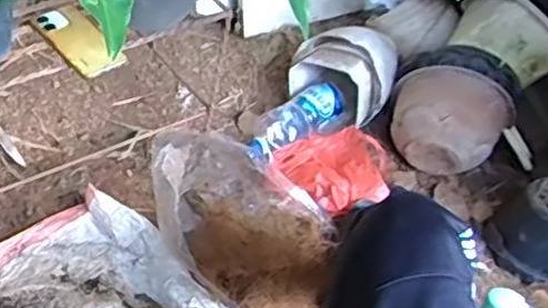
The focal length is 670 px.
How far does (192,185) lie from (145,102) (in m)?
0.28

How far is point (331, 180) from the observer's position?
4.059 ft

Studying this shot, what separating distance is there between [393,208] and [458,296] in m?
0.09

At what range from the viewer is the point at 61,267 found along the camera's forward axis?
102.8cm

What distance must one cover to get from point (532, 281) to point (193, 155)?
61.2cm

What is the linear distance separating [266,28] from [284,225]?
28.97 inches

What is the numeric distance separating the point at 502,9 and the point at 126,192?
2.595 ft

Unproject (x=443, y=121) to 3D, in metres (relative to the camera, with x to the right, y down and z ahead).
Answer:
(0.292, -0.055, 1.238)

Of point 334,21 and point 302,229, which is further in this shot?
point 334,21

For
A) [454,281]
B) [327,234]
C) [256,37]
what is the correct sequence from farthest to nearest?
[256,37] → [327,234] → [454,281]

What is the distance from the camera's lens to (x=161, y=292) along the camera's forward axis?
1.00m

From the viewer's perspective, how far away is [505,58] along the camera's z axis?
1.36 metres

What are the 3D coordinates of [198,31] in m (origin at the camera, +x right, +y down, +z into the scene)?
(-0.175, -0.280, 1.548)

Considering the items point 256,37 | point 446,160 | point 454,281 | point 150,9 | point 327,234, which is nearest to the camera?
point 454,281

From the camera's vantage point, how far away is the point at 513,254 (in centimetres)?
115.0

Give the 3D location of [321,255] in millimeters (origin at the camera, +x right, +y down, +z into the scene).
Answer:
(70, 155, 1026)

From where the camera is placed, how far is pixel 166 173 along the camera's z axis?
39.13 inches

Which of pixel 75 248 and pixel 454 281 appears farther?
pixel 75 248

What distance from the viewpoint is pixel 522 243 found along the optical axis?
1.14m

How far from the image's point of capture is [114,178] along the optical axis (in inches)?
47.88

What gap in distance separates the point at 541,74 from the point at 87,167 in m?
0.88

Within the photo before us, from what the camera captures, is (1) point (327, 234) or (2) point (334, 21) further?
(2) point (334, 21)

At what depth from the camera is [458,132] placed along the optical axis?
4.094 ft
